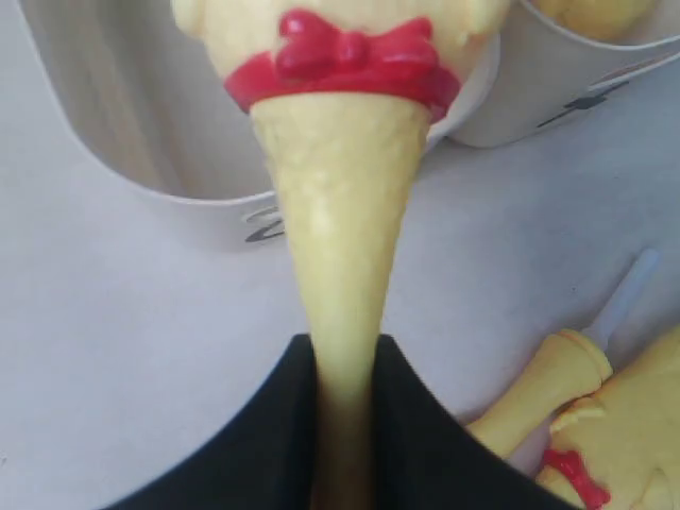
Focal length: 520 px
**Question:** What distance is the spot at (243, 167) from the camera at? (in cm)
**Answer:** Roughly 33.4 cm.

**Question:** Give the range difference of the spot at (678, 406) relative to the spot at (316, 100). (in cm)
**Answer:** The spot at (678, 406) is farther by 19.9 cm.

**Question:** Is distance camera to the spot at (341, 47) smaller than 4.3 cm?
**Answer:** no

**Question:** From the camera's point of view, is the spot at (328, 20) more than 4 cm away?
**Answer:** yes

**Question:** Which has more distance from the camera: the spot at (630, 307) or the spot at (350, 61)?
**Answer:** The farther one is the spot at (630, 307).

